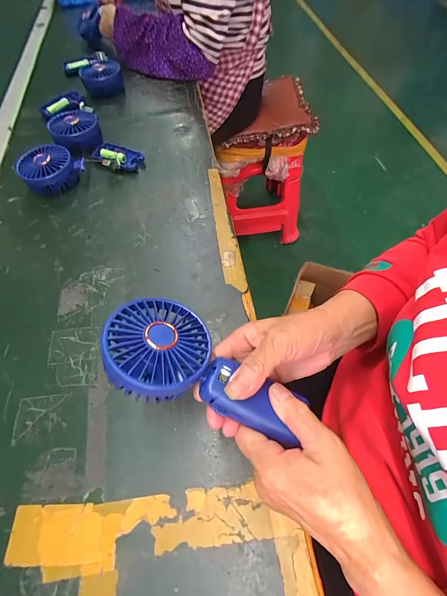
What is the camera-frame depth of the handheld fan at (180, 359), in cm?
25.5
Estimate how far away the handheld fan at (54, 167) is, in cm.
47.8
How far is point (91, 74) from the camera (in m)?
0.62
